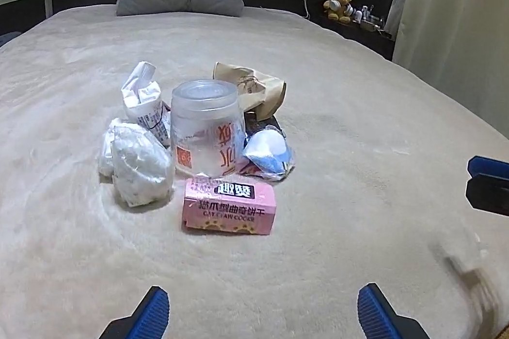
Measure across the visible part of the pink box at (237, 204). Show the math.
True size ≈ 6.4 cm
Endpoints: (184, 200), (275, 207)
Size in the image = √((275 − 184)² + (207 − 200)²) = 91 px
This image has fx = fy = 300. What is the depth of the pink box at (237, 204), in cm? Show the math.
Depth = focal length × true size / size in the image = 300 × 6.4 / 91 = 21.1 cm
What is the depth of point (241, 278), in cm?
19.1
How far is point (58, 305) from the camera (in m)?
0.144
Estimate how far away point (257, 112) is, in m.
0.302
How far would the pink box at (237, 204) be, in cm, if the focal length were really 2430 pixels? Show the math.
Depth = focal length × true size / size in the image = 2430 × 6.4 / 91 = 170.9 cm
